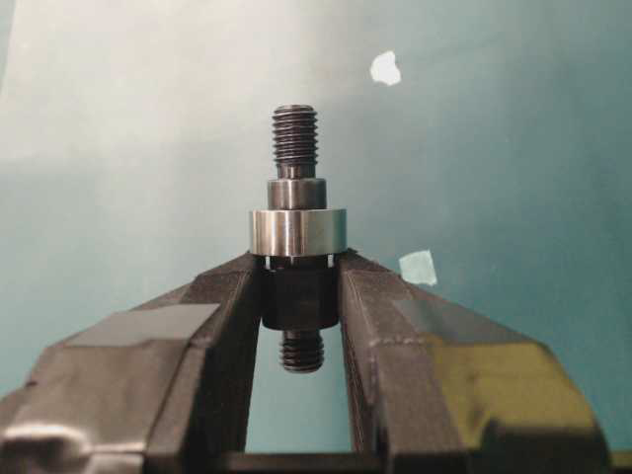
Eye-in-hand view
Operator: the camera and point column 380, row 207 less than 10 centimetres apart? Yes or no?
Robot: No
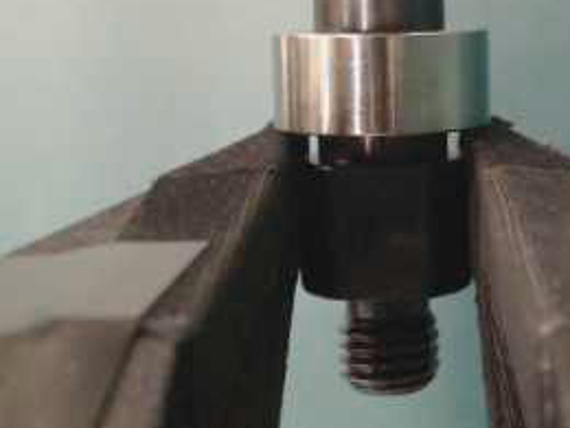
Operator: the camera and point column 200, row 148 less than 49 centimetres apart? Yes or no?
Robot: Yes
